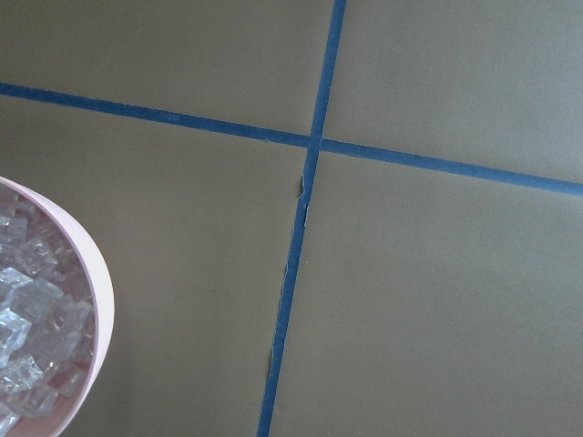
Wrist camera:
Q1. Give the depth of the spot at (x=36, y=115) relative to the camera. In inches, please. Leave out the unit.
A1. 14.0

Q2. Where along the depth axis is the spot at (x=283, y=287), counting from the camera? In inches, please. Leave out the unit.
A2. 14.2

Q3. At what distance from the camera does the spot at (x=365, y=231) appear? In inches, please. Leave out the unit.
A3. 14.2

Q4. What's the camera's distance to the spot at (x=205, y=291)? In inches, please. Leave out the unit.
A4. 14.2

Q5. depth of the spot at (x=547, y=369)
In inches, please. Leave out the unit.
A5. 14.4

Q6. Depth reading at the spot at (x=520, y=309)? In inches, please. Leave out the unit.
A6. 14.3

